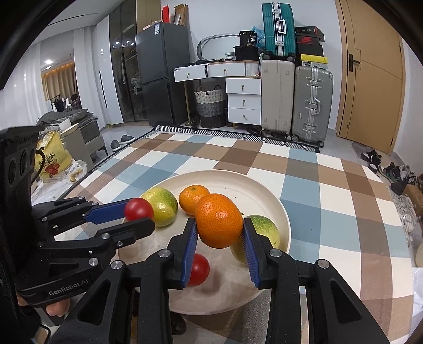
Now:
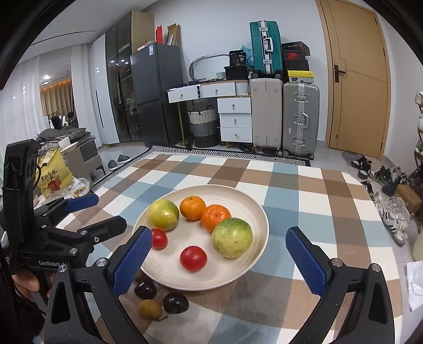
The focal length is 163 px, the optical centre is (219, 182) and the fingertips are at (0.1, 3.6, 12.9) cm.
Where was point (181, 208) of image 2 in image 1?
[180, 200]
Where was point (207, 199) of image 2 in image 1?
[212, 188]
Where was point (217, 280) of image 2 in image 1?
[225, 300]
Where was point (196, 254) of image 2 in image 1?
[196, 264]
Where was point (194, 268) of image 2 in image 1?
[193, 283]
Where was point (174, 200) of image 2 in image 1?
[173, 189]
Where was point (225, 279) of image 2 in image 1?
[236, 299]
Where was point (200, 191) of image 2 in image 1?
[206, 177]
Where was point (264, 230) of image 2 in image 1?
[284, 231]
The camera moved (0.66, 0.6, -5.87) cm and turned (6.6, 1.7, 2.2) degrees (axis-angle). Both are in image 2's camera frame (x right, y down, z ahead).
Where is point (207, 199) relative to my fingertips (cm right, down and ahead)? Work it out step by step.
Match in image 1: (212, 188)
Lens distortion: small
With the camera's turn undone = (212, 188) rotated by (-6.6, -1.7, -2.2) degrees = (208, 207)
Shift in y = 207 − 199 = 8 px, too small to triangulate
Estimated depth ≈ 32.0 cm
Right of the camera = (x − centre x) × depth / focal length = (207 − 219) × 32.0 / 163 = -2.4 cm
Down from the camera = (y − centre y) × depth / focal length = (199 − 182) × 32.0 / 163 = 3.3 cm
Offset = (right, down, depth) − fingertips = (-2.4, 3.3, 32.0) − (0.1, 3.6, 12.9) = (-2.5, -0.3, 19.1) cm
Between the fingers? no
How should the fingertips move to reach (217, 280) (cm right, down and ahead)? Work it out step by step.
Match in image 1: (225, 300)
Lens distortion: too large to triangulate
Estimated depth ≈ 17.7 cm
Right of the camera ≈ -0.2 cm
Down from the camera ≈ 12.2 cm
Offset = (right, down, depth) − fingertips = (-0.2, 12.2, 17.7) − (0.1, 3.6, 12.9) = (-0.3, 8.6, 4.8) cm
Between the fingers? no
